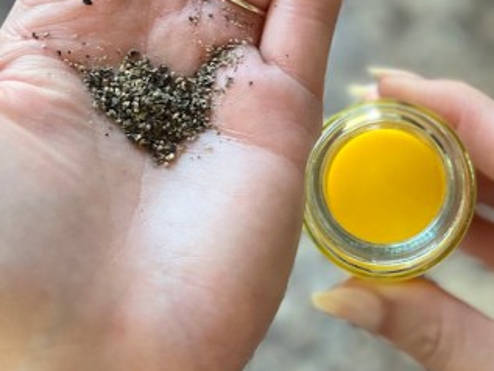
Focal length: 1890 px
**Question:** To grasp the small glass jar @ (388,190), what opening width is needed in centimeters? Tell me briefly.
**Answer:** roughly 4.5 cm

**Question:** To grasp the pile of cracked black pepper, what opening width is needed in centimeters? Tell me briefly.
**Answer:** roughly 3.1 cm

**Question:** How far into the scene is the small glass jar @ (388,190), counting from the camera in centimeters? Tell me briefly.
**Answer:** I'd estimate 47.7 cm.

